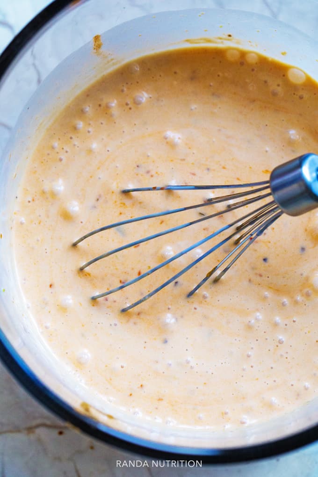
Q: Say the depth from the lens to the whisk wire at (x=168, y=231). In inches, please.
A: about 15.5 inches
